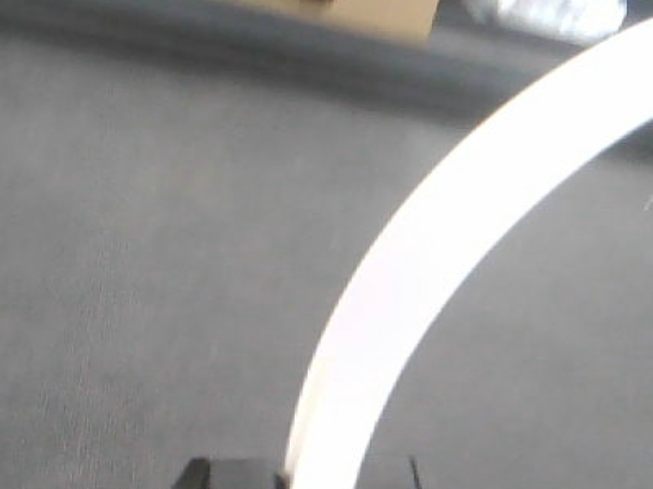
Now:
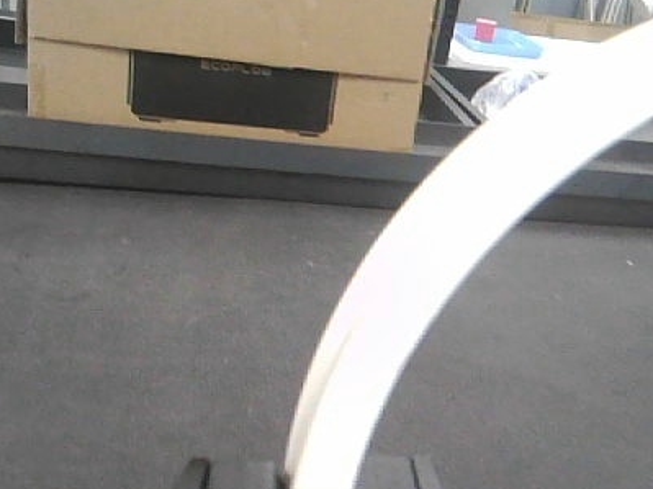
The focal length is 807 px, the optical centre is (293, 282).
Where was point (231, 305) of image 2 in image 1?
[202, 208]
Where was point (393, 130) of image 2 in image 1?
[411, 5]
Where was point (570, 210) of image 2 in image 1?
hidden
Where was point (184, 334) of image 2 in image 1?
[143, 241]
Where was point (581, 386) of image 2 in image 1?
[589, 352]
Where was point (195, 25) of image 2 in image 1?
out of view
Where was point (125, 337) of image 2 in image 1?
[71, 238]
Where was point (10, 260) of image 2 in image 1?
out of view
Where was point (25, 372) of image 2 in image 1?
out of view
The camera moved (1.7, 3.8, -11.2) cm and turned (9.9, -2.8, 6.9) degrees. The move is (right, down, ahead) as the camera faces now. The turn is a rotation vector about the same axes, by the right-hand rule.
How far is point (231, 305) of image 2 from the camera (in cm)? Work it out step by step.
In image 1: (202, 208)
Lens distortion: small
Corrected for the turn = (202, 208) rotated by (-9.9, 2.8, -6.9) degrees = (242, 357)
Parallax in y = 357 - 305 = 52 px
Pixels from centre = 357 - 282 = 75 px
Depth = (focal length * move down - pixels from centre * move ahead) / parallax = (807 * 3.8 - 75 * (-11.2)) / 52 = (3066.6 - (-840)) / 52 = 3906.6 / 52 = 75.1 cm
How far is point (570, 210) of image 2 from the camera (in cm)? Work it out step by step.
In image 1: hidden, so can't triangulate
Depth by eye: about 103.3 cm
